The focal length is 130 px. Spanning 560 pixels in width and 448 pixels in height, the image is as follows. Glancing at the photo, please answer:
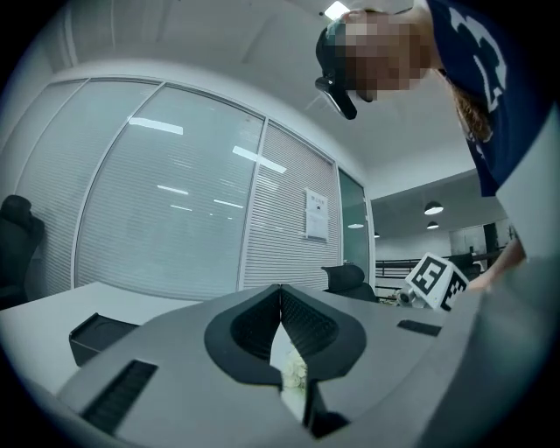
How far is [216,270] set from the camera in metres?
0.73

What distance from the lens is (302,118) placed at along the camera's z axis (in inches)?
57.37

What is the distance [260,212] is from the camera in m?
0.94

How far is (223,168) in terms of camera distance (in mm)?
840

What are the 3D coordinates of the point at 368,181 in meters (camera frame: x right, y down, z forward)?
(1.704, -0.791, 2.196)

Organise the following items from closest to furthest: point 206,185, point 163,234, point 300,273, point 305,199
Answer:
1. point 163,234
2. point 206,185
3. point 300,273
4. point 305,199

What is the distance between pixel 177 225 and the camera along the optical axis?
646 mm

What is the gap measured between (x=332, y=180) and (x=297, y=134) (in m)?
0.68

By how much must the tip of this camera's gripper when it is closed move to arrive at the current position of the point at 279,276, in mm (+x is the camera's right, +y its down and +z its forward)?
(-10, 354, 837)

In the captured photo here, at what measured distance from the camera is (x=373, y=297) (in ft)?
2.30

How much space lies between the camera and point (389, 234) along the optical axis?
488.9cm

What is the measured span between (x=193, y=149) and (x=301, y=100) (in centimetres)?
184.1

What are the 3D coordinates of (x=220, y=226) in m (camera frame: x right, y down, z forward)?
(-0.369, 0.022, 0.786)

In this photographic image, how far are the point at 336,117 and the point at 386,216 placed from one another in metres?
5.08

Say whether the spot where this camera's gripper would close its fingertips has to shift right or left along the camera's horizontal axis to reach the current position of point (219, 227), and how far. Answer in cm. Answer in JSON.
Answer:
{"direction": "left", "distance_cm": 38.6}

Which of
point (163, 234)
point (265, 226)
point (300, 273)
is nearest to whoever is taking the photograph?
point (163, 234)

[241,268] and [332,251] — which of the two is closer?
[241,268]

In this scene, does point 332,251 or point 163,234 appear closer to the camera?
point 163,234

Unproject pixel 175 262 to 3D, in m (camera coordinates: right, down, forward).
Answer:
(-0.587, 0.222, 0.615)

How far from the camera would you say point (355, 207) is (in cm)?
178.7

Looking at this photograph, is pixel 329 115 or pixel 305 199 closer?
pixel 305 199

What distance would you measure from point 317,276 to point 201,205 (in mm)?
1098

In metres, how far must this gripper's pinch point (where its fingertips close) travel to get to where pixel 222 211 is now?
0.80

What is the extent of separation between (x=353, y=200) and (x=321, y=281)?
128.9 cm

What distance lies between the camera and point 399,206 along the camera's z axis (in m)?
4.25

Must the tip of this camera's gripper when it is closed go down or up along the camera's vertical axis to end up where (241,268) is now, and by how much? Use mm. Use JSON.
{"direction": "down", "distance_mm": 239}

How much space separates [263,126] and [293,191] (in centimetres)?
68.8
